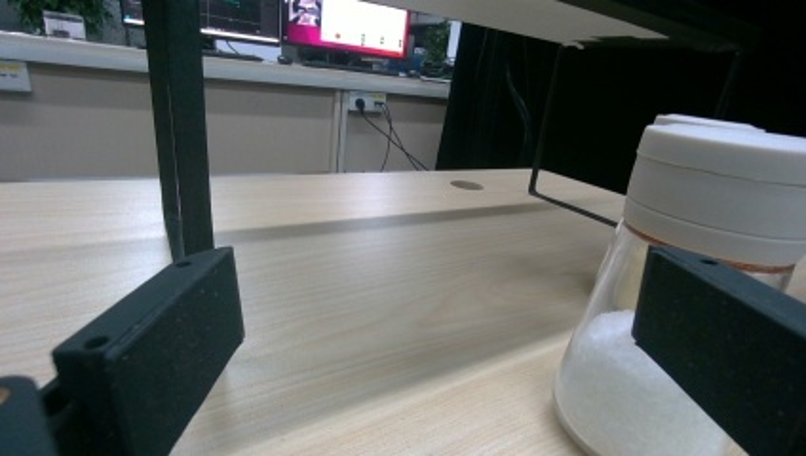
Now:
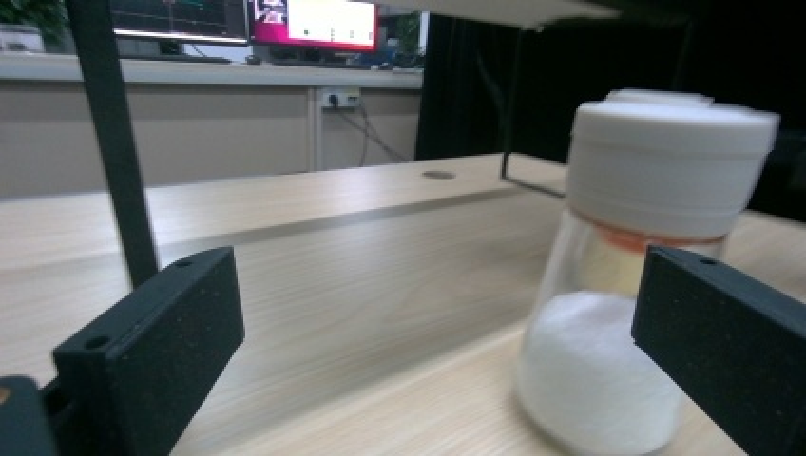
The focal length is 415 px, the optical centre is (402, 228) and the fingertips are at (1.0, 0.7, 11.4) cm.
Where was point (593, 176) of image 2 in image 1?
[652, 195]
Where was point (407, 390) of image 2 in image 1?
[443, 395]
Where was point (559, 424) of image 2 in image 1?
[603, 442]
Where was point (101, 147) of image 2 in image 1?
[158, 135]
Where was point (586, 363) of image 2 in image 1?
[636, 382]
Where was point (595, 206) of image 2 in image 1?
[653, 224]
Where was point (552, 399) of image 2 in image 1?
[596, 416]
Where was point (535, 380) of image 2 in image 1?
[578, 396]
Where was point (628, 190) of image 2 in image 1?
[684, 209]
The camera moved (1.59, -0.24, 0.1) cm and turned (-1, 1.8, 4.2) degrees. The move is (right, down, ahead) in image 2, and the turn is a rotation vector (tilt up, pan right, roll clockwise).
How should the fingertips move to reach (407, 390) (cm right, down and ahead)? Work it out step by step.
In image 1: (443, 395)
Lens distortion: small
With the camera's turn undone = (443, 395) rotated by (1, -1.8, -4.2) degrees = (441, 383)
Parallax in x = 441 − 407 = 34 px
Pixels from centre = 441 − 402 = 39 px
Depth = (focal length × move right − pixels from centre × move ahead) / parallax = (415 × 1.59 − 39 × 0.1) / 34 = (659.85 − 3.9) / 34 = 655.95 / 34 = 19.3 cm
Right of the camera = (x − centre x) × depth / focal length = (407 − 402) × 19.3 / 415 = 0.2 cm
Down from the camera = (y − centre y) × depth / focal length = (390 − 228) × 19.3 / 415 = 7.5 cm
Offset = (right, down, depth) − fingertips = (0.2, 7.5, 19.3) − (1.0, 0.7, 11.4) = (-0.8, 6.8, 7.9) cm
Is that point where the fingertips would close? no
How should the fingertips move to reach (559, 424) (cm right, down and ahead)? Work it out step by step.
In image 1: (603, 442)
Lens distortion: small
With the camera's turn undone = (603, 442) rotated by (1, -1.8, -4.2) degrees = (600, 415)
Parallax in x = 600 − 559 = 41 px
Pixels from centre = 600 − 402 = 198 px
Depth = (focal length × move right − pixels from centre × move ahead) / parallax = (415 × 1.59 − 198 × 0.1) / 41 = (659.85 − 19.8) / 41 = 640.05 / 41 = 15.6 cm
Right of the camera = (x − centre x) × depth / focal length = (559 − 402) × 15.6 / 415 = 5.9 cm
Down from the camera = (y − centre y) × depth / focal length = (424 − 228) × 15.6 / 415 = 7.4 cm
Offset = (right, down, depth) − fingertips = (5.9, 7.4, 15.6) − (1.0, 0.7, 11.4) = (4.9, 6.7, 4.2) cm
Is that point where the fingertips would close? no
